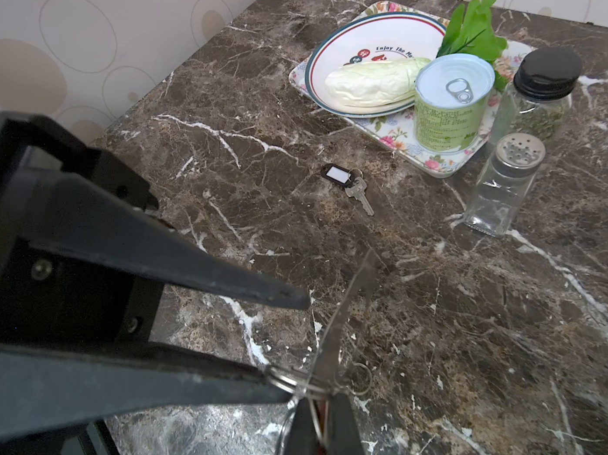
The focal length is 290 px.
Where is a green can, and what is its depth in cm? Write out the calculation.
Position in the image: (456, 80)
Opposite edges: (416, 91), (483, 113)
Size in pixels = sqrt((483 - 416)**2 + (113 - 91)**2) = 71 px
Actual size ~ 7.0 cm
Depth = focal length * actual size / size in pixels = 290 * 7.0 / 71 = 28.6 cm
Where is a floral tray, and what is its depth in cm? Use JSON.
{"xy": [389, 129], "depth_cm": 37.2}
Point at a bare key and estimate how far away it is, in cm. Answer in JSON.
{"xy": [357, 190], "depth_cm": 34.6}
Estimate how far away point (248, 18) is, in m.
0.590
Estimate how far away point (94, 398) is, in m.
0.075
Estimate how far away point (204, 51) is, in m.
0.570
